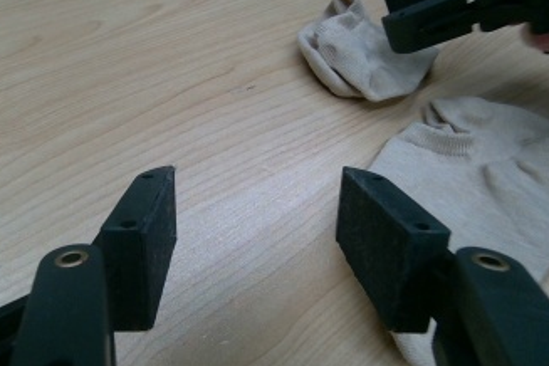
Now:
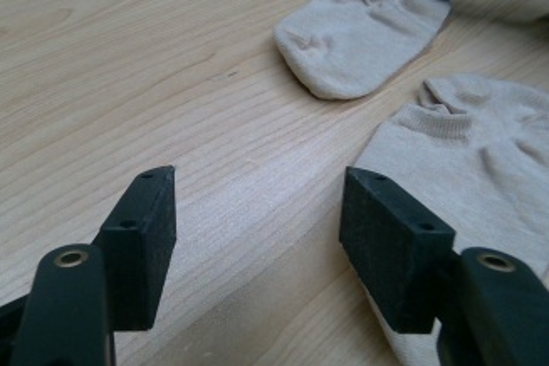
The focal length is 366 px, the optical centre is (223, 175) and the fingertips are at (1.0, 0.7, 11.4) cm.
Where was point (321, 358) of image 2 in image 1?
[330, 351]
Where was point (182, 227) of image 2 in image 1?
[202, 227]
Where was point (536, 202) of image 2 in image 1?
[533, 217]
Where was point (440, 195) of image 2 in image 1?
[443, 207]
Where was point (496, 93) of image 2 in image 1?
[498, 115]
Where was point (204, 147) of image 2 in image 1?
[224, 154]
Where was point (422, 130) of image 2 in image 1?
[427, 146]
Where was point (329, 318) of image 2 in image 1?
[338, 314]
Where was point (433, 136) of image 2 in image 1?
[438, 153]
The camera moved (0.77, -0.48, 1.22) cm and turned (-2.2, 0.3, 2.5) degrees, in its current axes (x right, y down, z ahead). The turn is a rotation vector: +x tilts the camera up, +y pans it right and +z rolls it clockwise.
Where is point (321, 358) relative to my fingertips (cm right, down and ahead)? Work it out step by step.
Match in image 1: (330, 351)
Lens distortion: small
Without the rotation = (330, 351) rotated by (2.2, -0.3, -2.5) degrees = (333, 329)
Disparity in y = 329 - 358 = -29 px
Pixels from centre = 329 - 175 = 154 px
Depth = (focal length × move down - pixels from centre × move ahead) / disparity = (366 × (-0.48) - 154 × 1.22) / (-29) = (-175.68 - 187.88) / (-29) = -363.56 / (-29) = 12.5 cm
Right of the camera = (x - centre x) × depth / focal length = (321 - 223) × 12.5 / 366 = 3.3 cm
Down from the camera = (y - centre y) × depth / focal length = (358 - 175) × 12.5 / 366 = 6.2 cm
From the fingertips = (right, down, depth) - fingertips = (3.3, 6.2, 12.5) - (1.0, 0.7, 11.4) = (2.3, 5.5, 1.1) cm
Between the fingers? no
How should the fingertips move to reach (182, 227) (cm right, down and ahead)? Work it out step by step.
Match in image 1: (202, 227)
Lens distortion: small
Without the rotation = (202, 227) rotated by (2.2, -0.3, -2.5) degrees = (202, 214)
Disparity in x = 202 - 182 = 20 px
Pixels from centre = 202 - 223 = -21 px
Depth = (focal length × move right - pixels from centre × move ahead) / disparity = (366 × 0.77 - (-21) × 1.22) / 20 = (281.82 - (-25.62)) / 20 = 307.44 / 20 = 15.4 cm
Right of the camera = (x - centre x) × depth / focal length = (182 - 223) × 15.4 / 366 = -1.7 cm
Down from the camera = (y - centre y) × depth / focal length = (227 - 175) × 15.4 / 366 = 2.2 cm
From the fingertips = (right, down, depth) - fingertips = (-1.7, 2.2, 15.4) - (1.0, 0.7, 11.4) = (-2.7, 1.5, 4.0) cm
Between the fingers? no
